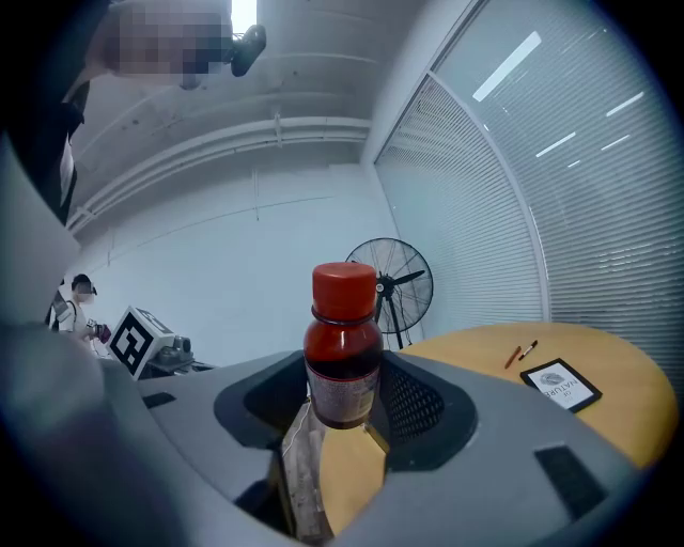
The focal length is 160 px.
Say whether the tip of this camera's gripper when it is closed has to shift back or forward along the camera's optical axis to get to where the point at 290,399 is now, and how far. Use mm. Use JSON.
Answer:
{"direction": "back", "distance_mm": 25}

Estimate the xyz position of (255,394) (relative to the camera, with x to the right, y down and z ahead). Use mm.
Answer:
(-39, 54, 57)

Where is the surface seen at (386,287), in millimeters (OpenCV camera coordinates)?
(337, 114, 1249)

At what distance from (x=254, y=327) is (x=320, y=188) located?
1637 millimetres

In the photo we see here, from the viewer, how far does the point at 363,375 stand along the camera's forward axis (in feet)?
0.28

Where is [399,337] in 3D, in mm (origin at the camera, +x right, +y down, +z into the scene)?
(479, 548, 1301)

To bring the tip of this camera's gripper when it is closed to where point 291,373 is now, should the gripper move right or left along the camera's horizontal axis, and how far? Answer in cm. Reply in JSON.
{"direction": "left", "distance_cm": 2.4}

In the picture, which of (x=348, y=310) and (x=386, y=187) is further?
(x=386, y=187)

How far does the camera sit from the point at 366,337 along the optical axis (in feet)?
0.29

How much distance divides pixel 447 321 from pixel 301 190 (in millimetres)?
1927

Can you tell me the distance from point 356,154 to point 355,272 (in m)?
2.41

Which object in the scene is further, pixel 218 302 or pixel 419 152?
pixel 218 302

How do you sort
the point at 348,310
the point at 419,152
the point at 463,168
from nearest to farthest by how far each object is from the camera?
1. the point at 348,310
2. the point at 463,168
3. the point at 419,152

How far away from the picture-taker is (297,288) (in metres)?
1.53

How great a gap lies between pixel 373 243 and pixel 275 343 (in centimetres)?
130.4

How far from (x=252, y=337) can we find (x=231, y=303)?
0.39m

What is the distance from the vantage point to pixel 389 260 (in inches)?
49.41

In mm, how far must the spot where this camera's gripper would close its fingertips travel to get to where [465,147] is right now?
1215

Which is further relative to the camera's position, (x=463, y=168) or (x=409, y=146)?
(x=409, y=146)

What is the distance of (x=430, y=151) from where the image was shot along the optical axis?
920 mm

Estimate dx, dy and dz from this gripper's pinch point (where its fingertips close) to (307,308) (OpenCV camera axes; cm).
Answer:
(-34.4, 28.5, 142.4)

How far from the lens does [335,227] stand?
5.501ft

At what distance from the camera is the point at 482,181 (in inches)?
25.97

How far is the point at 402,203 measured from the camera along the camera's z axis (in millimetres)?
1395

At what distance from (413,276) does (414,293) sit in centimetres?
13.7

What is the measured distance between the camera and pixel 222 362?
1.30m

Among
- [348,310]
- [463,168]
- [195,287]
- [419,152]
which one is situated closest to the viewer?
[348,310]
